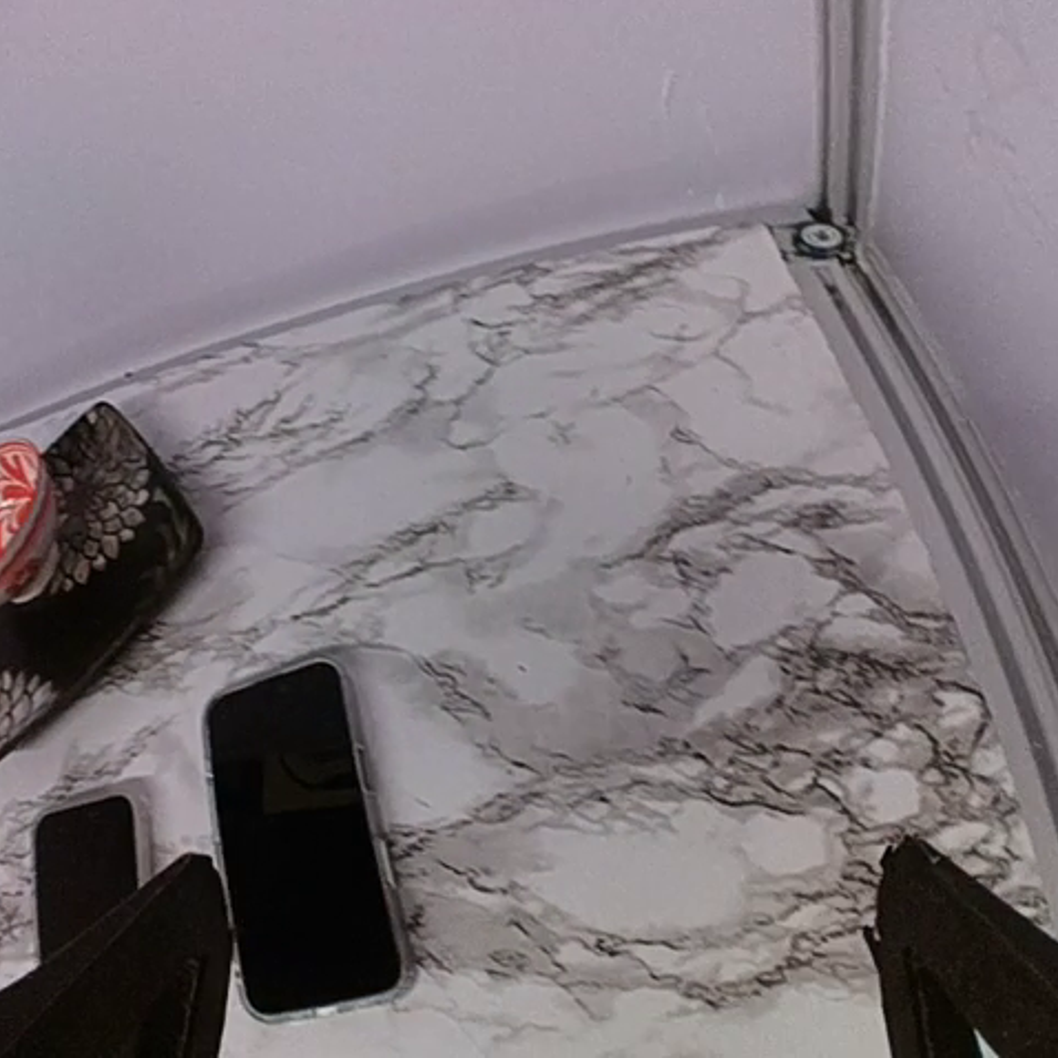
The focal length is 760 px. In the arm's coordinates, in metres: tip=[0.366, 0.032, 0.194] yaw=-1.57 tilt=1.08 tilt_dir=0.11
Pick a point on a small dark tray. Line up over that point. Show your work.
Small dark tray: pixel (16, 660)
Going straight down, the gripper lands at: (650, 957)
Offset right in the image ~ -0.348 m
Offset up in the image ~ 0.133 m
Image right, in the arm's axes = (cos(yaw), sin(yaw)) = (cos(-1.57), sin(-1.57)) = (0.001, -1.000)
Image up, in the arm's axes = (-sin(yaw), cos(yaw)) = (1.000, 0.001)
Move = offset right * image right + offset up * image up = -0.348 * (0.001, -1.000) + 0.133 * (1.000, 0.001) = (0.133, 0.348) m
New position = tip + move = (0.366, 0.032) + (0.133, 0.348) = (0.499, 0.380) m
Length of the move = sqrt(0.133**2 + 0.348**2) = 0.373 m
Lined up already (within 0.02 m)? 0.373 >= 0.02, so no
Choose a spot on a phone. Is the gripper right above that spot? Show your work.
Phone: pixel (315, 915)
Going straight down, the gripper lands at: (650, 957)
Offset right in the image ~ -0.127 m
Offset up in the image ~ 0.014 m
Image right, in the arm's axes = (cos(yaw), sin(yaw)) = (cos(-1.57), sin(-1.57)) = (0.001, -1.000)
Image up, in the arm's axes = (-sin(yaw), cos(yaw)) = (1.000, 0.001)
Move = offset right * image right + offset up * image up = -0.127 * (0.001, -1.000) + 0.014 * (1.000, 0.001) = (0.014, 0.127) m
New position = tip + move = (0.366, 0.032) + (0.014, 0.127) = (0.380, 0.159) m
Length of the move = sqrt(0.014**2 + 0.127**2) = 0.128 m
Lined up (within 0.02 m)? 0.128 >= 0.02, so no
